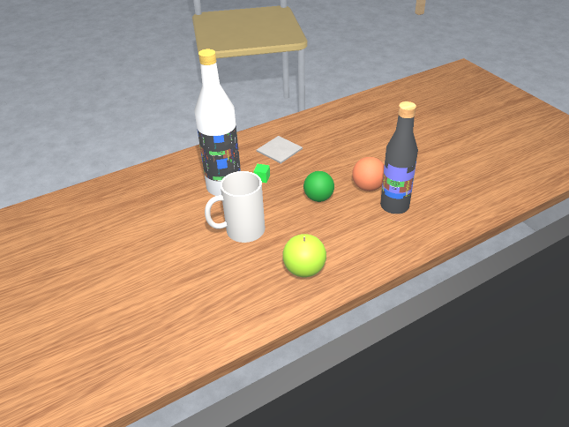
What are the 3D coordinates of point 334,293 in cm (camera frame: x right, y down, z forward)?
(8.7, 13.9, 96.9)

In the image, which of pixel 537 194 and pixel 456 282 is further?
pixel 537 194

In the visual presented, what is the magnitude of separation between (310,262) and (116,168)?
1.67 metres

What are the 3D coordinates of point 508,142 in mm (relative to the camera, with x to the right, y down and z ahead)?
(530, -168, 1299)

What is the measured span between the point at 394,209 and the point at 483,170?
0.26m

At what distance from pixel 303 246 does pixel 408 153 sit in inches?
10.59

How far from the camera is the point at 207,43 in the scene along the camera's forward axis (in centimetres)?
225.2

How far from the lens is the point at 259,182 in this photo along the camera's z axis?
1033 millimetres

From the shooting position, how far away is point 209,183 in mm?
1169

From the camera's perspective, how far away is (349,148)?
1297mm

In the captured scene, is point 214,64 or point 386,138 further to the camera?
point 386,138

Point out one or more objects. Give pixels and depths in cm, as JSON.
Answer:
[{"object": "bottle", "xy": [400, 163], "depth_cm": 103.8}, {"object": "cube", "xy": [263, 172], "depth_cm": 119.2}, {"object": "mug", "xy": [240, 208], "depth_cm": 101.6}, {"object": "ball", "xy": [368, 174], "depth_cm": 112.8}]

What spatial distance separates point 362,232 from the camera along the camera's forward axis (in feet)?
3.55

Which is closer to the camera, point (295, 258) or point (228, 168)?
point (295, 258)

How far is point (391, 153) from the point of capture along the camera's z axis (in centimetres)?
103.7

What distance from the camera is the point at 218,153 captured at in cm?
110.8

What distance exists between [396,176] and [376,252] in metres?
0.15

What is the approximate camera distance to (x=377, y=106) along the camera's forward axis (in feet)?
4.72
